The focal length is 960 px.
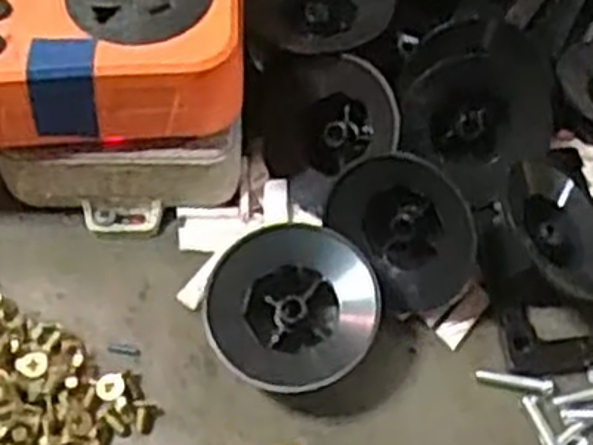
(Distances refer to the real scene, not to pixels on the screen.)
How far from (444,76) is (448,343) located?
8.5 centimetres

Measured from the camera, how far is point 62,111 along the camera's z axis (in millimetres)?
277

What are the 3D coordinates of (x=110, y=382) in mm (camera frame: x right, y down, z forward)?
(-53, 46, 276)

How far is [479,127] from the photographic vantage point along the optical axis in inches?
12.01

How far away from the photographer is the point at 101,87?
268 millimetres

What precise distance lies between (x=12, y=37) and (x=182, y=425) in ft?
0.388

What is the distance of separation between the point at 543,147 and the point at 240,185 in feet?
0.321

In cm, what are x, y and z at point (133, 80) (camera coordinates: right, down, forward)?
(-4.5, -3.9, 26.9)

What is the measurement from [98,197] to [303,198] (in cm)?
6.5

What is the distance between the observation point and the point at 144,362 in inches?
11.27

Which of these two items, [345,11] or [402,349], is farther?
[345,11]

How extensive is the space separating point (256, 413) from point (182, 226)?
6.7 cm

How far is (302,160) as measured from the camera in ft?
1.028

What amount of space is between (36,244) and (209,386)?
0.075 metres

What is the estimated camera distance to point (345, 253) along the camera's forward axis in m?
0.281

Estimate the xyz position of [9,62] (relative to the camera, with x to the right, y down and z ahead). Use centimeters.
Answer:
(-7.8, -4.4, 26.6)

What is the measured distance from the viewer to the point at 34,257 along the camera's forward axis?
0.306 metres

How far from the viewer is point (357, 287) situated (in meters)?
0.278

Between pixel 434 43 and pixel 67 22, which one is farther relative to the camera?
pixel 434 43

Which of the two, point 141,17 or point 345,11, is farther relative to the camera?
point 345,11

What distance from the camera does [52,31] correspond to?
0.888 ft
